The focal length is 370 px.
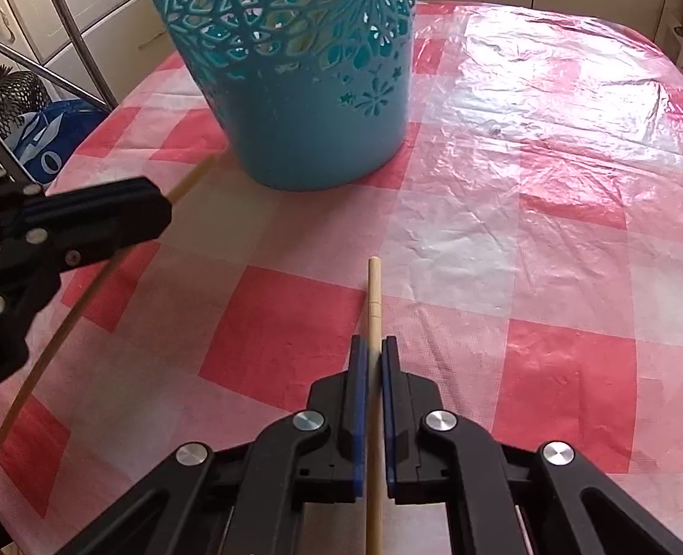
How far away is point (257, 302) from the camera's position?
0.156m

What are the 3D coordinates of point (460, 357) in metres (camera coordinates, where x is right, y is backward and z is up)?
(0.043, -0.129, -0.029)

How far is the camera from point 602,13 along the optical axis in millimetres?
625

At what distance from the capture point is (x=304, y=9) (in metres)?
0.097

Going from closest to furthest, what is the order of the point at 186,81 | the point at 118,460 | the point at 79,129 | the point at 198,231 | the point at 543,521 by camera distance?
the point at 543,521, the point at 118,460, the point at 198,231, the point at 186,81, the point at 79,129

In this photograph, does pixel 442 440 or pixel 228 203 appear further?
pixel 228 203

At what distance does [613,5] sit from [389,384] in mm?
1126

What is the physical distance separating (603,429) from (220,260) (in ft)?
0.581

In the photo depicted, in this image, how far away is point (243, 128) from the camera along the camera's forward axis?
5.97 inches

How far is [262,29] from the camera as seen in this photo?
10.2cm

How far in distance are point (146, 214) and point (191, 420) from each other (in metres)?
0.081

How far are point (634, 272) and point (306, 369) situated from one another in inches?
5.77

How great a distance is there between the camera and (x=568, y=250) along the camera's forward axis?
141 millimetres

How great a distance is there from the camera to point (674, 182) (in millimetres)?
143

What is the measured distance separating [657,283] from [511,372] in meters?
0.085

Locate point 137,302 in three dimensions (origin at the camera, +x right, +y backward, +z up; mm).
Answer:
(-102, -167, -13)

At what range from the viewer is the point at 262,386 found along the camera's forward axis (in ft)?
0.451

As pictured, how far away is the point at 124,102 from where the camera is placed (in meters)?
0.277

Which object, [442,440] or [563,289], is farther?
[563,289]

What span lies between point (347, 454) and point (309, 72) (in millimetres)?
123

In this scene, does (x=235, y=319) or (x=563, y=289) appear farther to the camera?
(x=235, y=319)

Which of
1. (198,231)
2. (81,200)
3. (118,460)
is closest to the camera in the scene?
(81,200)

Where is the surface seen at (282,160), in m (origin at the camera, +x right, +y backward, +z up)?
(-0.028, -0.165, 0.054)
